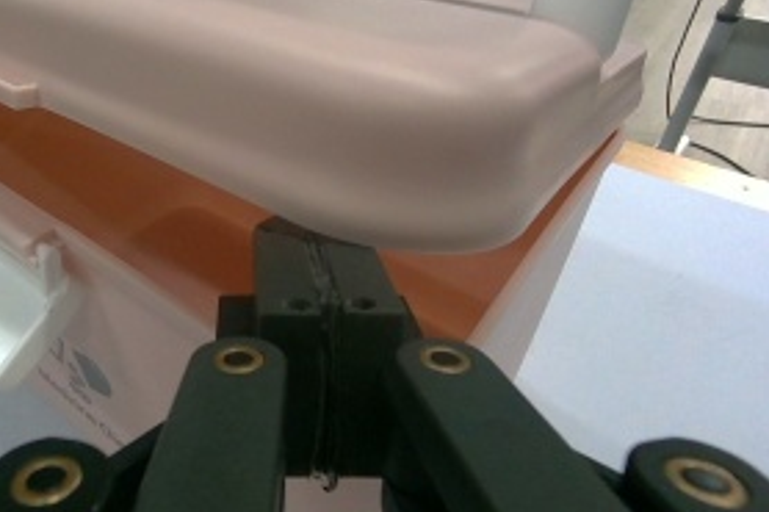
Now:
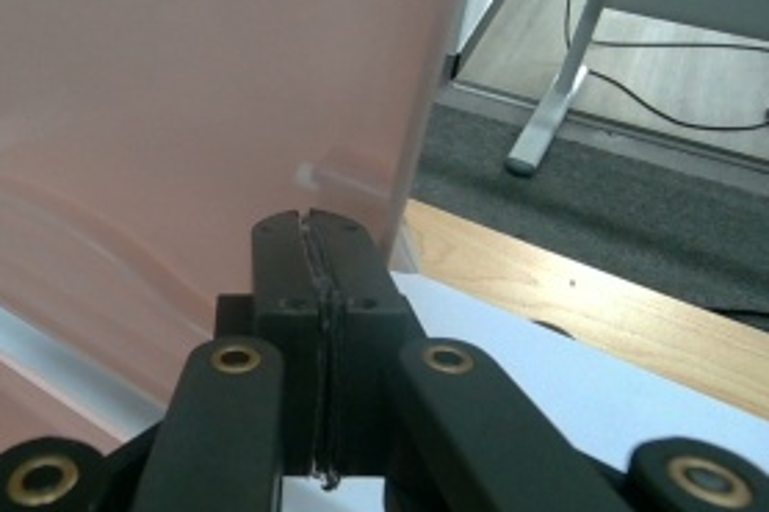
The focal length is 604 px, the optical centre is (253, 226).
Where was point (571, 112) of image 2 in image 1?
hidden
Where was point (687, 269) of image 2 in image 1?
out of view
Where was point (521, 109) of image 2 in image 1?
hidden
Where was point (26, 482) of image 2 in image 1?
on the gripper
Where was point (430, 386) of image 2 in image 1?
on the gripper
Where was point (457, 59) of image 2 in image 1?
hidden
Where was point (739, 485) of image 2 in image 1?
on the gripper
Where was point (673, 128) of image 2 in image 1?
out of view
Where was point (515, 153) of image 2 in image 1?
hidden
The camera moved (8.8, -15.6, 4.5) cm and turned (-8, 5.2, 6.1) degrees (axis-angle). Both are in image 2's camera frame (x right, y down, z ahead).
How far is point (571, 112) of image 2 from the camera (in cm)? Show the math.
Match in image 1: hidden, so can't triangulate
Depth ≈ 154.2 cm
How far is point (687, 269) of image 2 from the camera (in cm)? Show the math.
Match in image 1: out of view, so can't triangulate
Depth ≈ 119.7 cm
